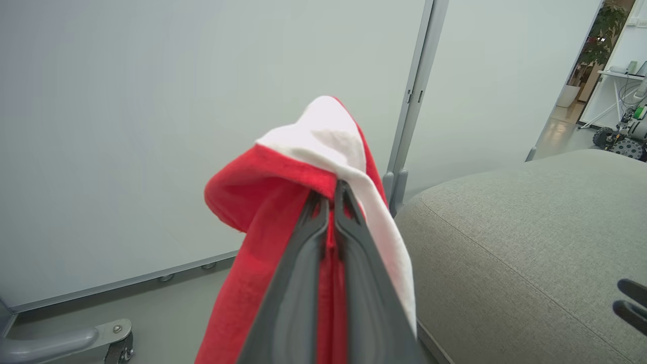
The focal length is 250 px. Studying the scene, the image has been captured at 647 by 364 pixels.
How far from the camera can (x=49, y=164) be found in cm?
38.0

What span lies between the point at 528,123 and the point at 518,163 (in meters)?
0.227

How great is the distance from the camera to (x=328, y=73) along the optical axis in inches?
21.63

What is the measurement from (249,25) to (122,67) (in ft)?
0.712

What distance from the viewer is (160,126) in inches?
17.25

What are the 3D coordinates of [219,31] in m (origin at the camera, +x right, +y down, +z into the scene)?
(-0.180, -0.243, 0.415)

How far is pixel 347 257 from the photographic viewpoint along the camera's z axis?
2.78 inches

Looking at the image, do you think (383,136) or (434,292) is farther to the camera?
(383,136)

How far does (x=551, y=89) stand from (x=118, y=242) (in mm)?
1636

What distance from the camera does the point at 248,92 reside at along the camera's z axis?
0.486 metres

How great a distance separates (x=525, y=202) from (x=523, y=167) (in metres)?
0.225

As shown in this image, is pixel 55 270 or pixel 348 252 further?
pixel 55 270

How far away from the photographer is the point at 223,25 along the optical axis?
413mm

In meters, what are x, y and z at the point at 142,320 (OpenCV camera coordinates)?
(-0.410, 0.332, 0.533)

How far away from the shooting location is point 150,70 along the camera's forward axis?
394 mm

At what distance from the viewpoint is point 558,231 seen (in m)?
0.394

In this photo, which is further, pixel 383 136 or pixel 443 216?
pixel 383 136
